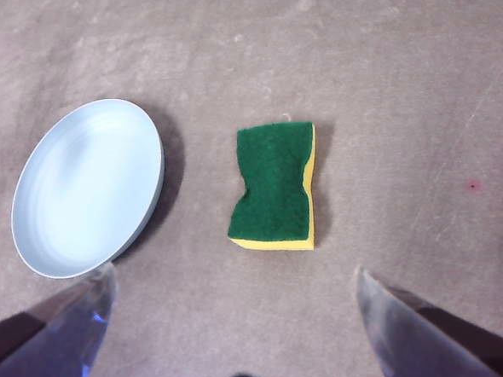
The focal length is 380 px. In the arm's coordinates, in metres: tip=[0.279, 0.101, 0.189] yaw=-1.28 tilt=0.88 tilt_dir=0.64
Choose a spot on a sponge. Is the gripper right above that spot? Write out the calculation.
Sponge: at (273, 185)
Going straight down, the gripper lands at: (328, 334)
Gap right in the picture ≈ -0.025 m
Gap up in the picture ≈ 0.107 m
Picture right, in the arm's axes = (cos(yaw), sin(yaw)) = (cos(-1.28), sin(-1.28)) = (0.287, -0.958)
Picture up, in the arm's axes = (-sin(yaw), cos(yaw)) = (0.958, 0.287)
Move = gap right · picture right + gap up · picture up = -0.025 · (0.287, -0.958) + 0.107 · (0.958, 0.287) = (0.095, 0.055) m
Goal = tip + move = (0.279, 0.101) + (0.095, 0.055) = (0.374, 0.156) m
Distance to move = √(0.095² + 0.055²) = 0.110 m
Lined up (within 0.02 m)? 0.110 ≥ 0.02, so no
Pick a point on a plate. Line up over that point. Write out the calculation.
Plate: at (86, 187)
Going straight down, the gripper lands at: (328, 334)
Gap right in the picture ≈ -0.248 m
Gap up in the picture ≈ 0.162 m
Picture right, in the arm's axes = (cos(yaw), sin(yaw)) = (cos(-1.28), sin(-1.28)) = (0.287, -0.958)
Picture up, in the arm's axes = (-sin(yaw), cos(yaw)) = (0.958, 0.287)
Move = gap right · picture right + gap up · picture up = -0.248 · (0.287, -0.958) + 0.162 · (0.958, 0.287) = (0.084, 0.284) m
Goal = tip + move = (0.279, 0.101) + (0.084, 0.284) = (0.363, 0.385) m
Distance to move = √(0.084² + 0.284²) = 0.296 m
Already lined up (within 0.02 m)? 0.296 ≥ 0.02, so no
